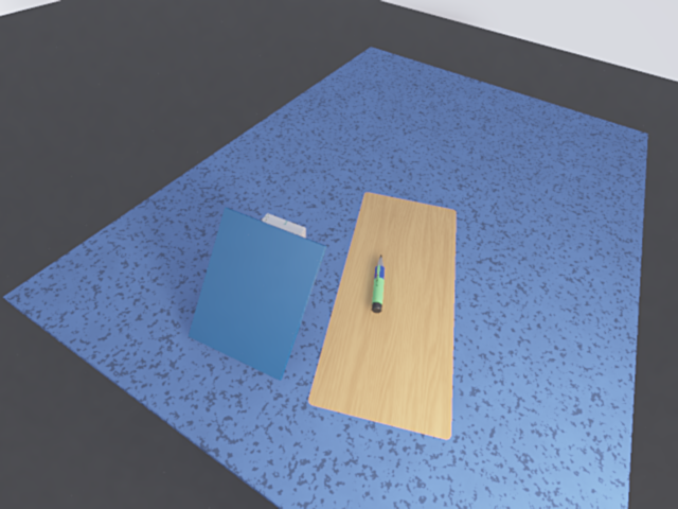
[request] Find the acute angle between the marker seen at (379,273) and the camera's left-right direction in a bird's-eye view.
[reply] 82 degrees
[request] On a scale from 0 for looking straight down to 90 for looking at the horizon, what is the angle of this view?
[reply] 40 degrees
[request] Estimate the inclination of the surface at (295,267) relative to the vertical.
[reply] 41 degrees
